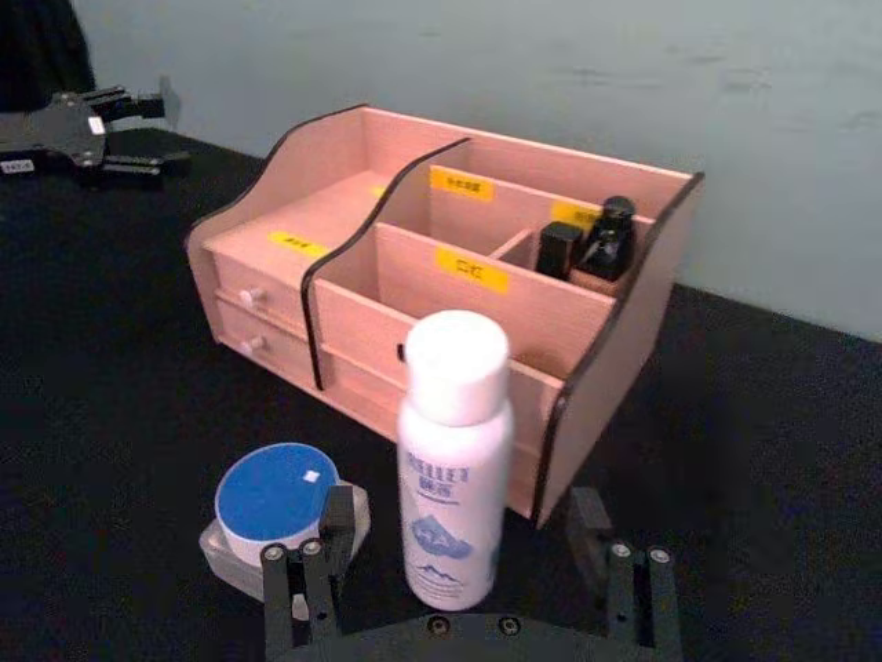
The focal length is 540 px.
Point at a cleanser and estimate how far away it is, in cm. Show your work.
Position in the image: (452, 464)
Endpoints: (397, 461), (509, 461)
Apparent size = 509 - 397 = 112 px
Actual size ≈ 4.1 cm
Depth = focal length * actual size / apparent size = 540 * 4.1 / 112 = 19.8 cm
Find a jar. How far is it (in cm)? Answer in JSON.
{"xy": [281, 513], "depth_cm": 23.1}
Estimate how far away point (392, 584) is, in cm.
26.3
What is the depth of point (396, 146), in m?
0.45
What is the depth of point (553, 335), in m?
0.30
